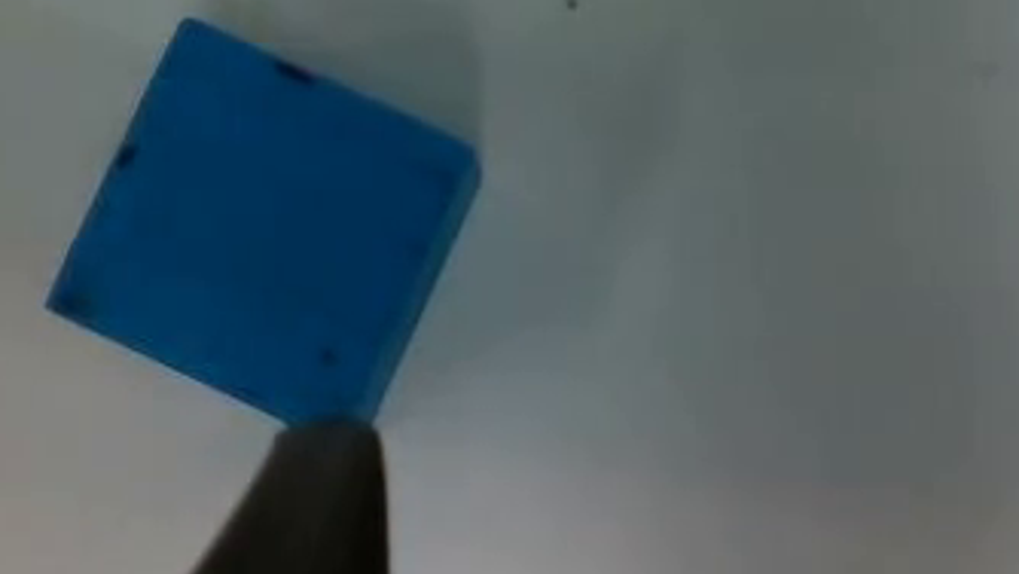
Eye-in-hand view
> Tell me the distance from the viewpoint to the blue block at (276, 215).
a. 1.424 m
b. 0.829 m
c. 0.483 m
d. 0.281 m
d. 0.281 m
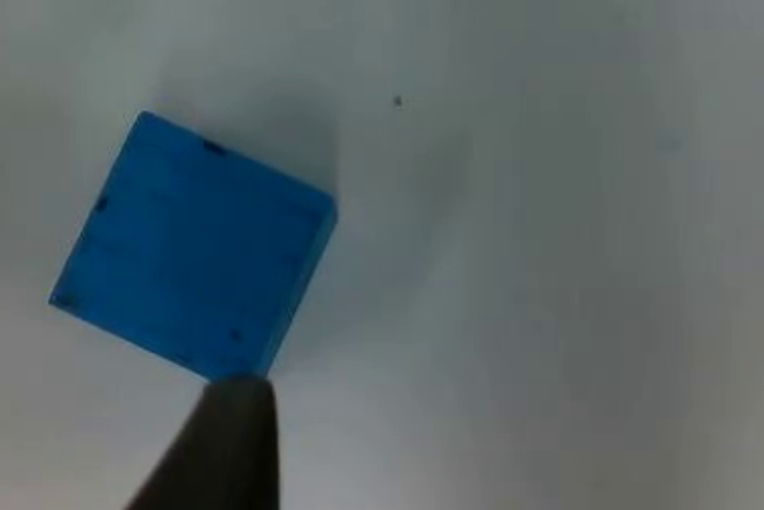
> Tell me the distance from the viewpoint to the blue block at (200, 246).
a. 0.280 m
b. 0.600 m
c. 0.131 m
a. 0.280 m
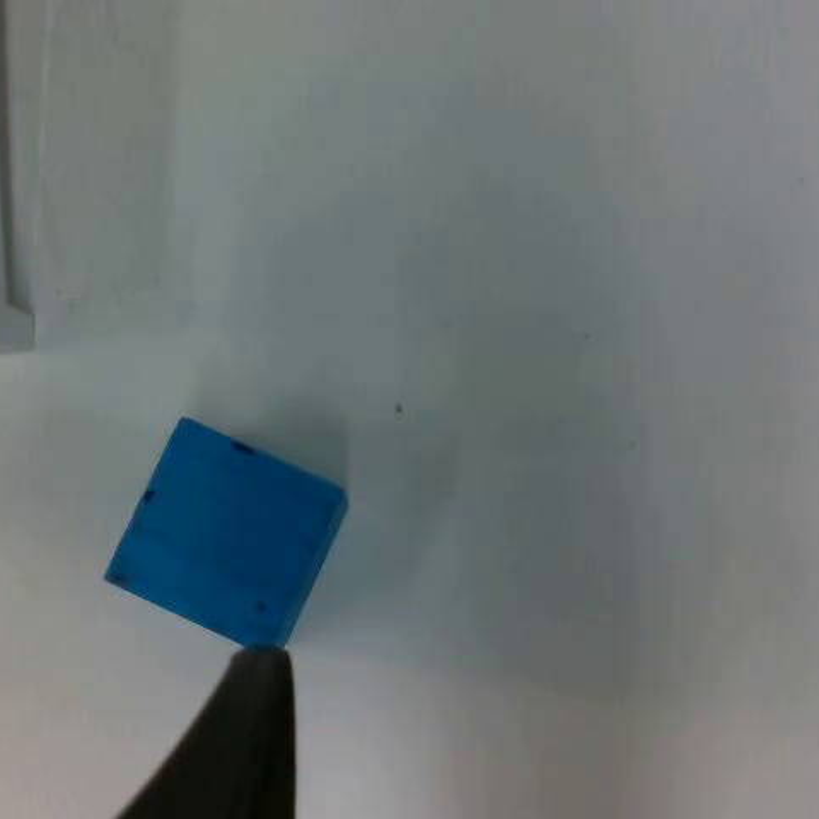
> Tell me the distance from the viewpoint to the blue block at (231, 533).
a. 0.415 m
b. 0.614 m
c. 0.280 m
c. 0.280 m
